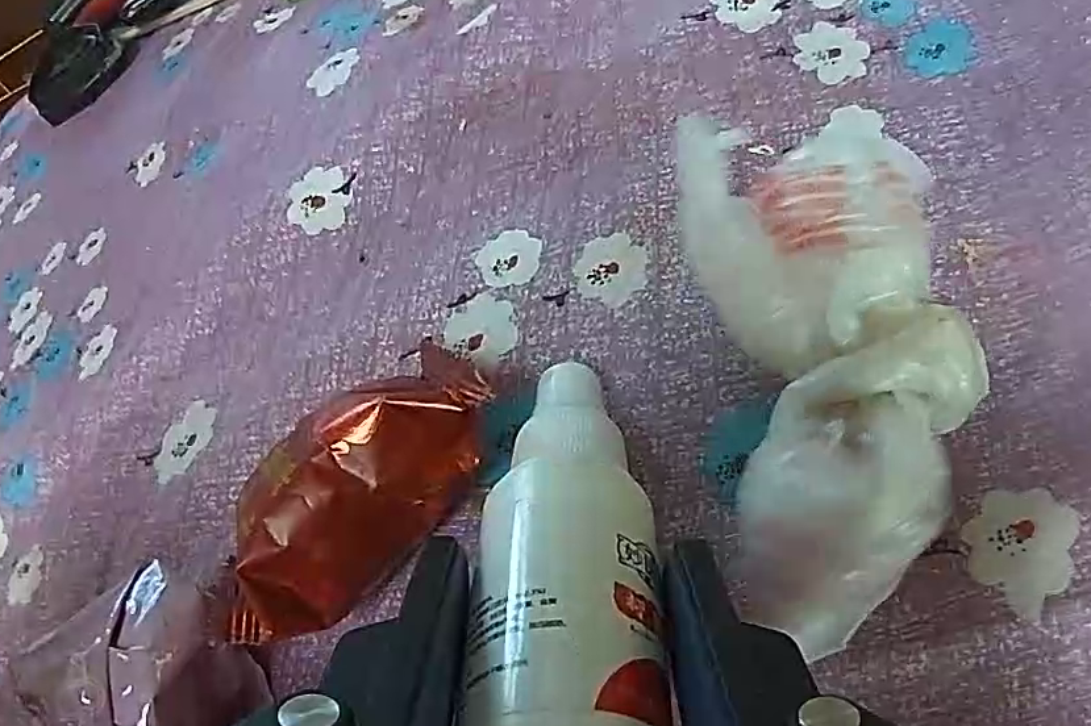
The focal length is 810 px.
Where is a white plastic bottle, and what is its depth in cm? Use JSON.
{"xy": [569, 717], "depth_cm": 9.0}
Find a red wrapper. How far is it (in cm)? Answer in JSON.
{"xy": [363, 479], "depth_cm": 14.9}
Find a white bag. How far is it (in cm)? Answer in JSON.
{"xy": [817, 266], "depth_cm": 13.0}
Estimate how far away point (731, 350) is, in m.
0.17
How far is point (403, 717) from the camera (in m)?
0.08
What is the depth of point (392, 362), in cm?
20.1
